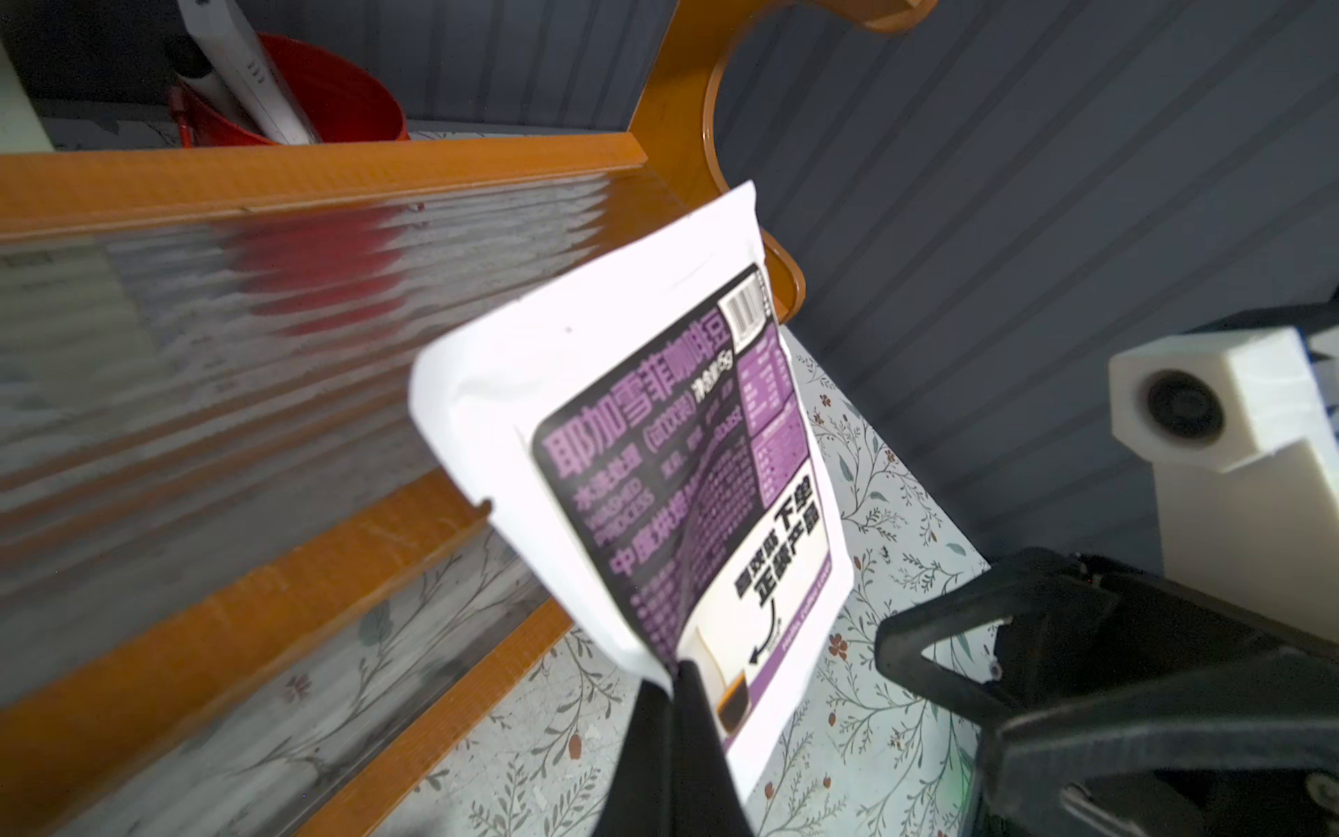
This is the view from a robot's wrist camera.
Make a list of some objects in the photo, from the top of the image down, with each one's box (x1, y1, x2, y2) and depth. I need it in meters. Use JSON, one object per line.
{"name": "white marker", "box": [179, 0, 319, 144], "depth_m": 0.194}
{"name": "red plastic container", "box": [169, 33, 409, 147], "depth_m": 0.274}
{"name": "white marker", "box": [164, 36, 259, 133], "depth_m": 0.200}

